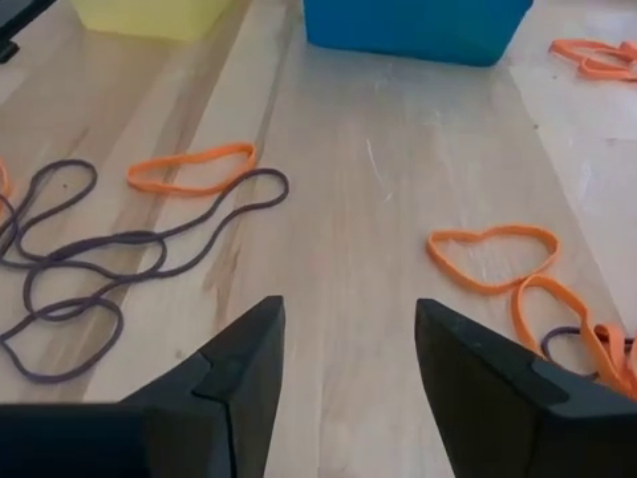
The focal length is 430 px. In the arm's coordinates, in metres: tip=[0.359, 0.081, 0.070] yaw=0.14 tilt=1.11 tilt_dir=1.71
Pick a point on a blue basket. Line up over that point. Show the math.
Blue basket: pixel (443, 31)
Going straight down, the gripper lands at: (337, 427)
Offset right in the image ≈ 0.094 m
Offset up in the image ≈ 0.297 m
Image right, in the arm's axes = (cos(yaw), sin(yaw)) = (cos(0.14), sin(0.14)) = (0.990, 0.140)
Image up, in the arm's axes = (-sin(yaw), cos(yaw)) = (-0.140, 0.990)
Move = offset right · image right + offset up · image up = 0.094 · (0.990, 0.140) + 0.297 · (-0.140, 0.990) = (0.051, 0.307) m
Target = tip + move = (0.359, 0.081) + (0.051, 0.307) = (0.410, 0.388) m
Distance to move = √(0.051² + 0.307²) = 0.311 m
Lined up before the move (within 0.02 m)? 0.311 ≥ 0.02, so no
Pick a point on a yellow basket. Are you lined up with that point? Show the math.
Yellow basket: pixel (190, 20)
Going straight down, the gripper lands at: (337, 427)
Offset right in the image ≈ -0.111 m
Offset up in the image ≈ 0.314 m
Image right, in the arm's axes = (cos(yaw), sin(yaw)) = (cos(0.14), sin(0.14)) = (0.990, 0.140)
Image up, in the arm's axes = (-sin(yaw), cos(yaw)) = (-0.140, 0.990)
Move = offset right · image right + offset up · image up = -0.111 · (0.990, 0.140) + 0.314 · (-0.140, 0.990) = (-0.154, 0.295) m
Target = tip + move = (0.359, 0.081) + (-0.154, 0.295) = (0.205, 0.376) m
Distance to move = √((-0.154)² + 0.295²) = 0.333 m
Lined up (within 0.02 m)? 0.333 ≥ 0.02, so no
